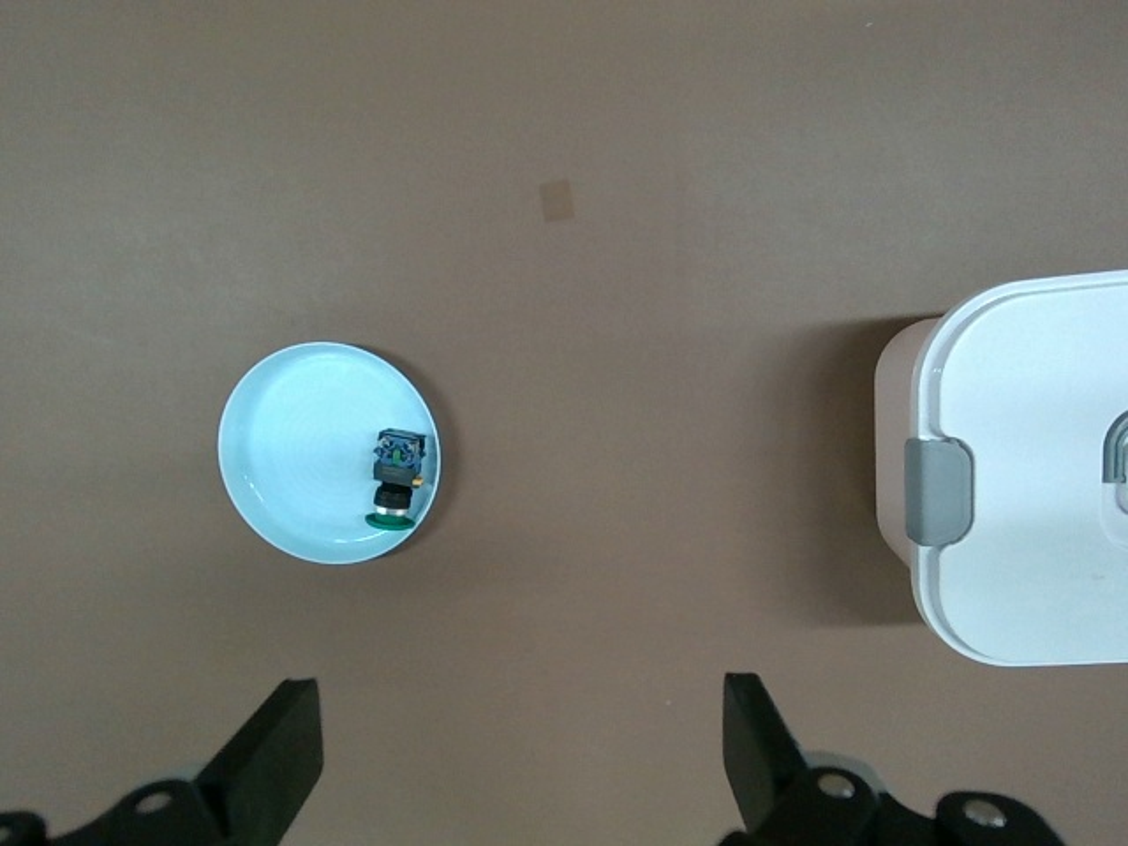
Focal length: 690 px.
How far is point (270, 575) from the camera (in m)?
0.595
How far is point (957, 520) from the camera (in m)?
0.403
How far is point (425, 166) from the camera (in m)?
0.534
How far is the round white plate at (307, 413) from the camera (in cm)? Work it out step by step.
Actual size ≈ 18.4 cm
Opposite edges: (329, 342), (329, 563)
Size in the image = 563 − 342 = 221 px
Depth = focal length × actual size ÷ size in the image = 690 × 18.4 ÷ 221 = 57.4 cm
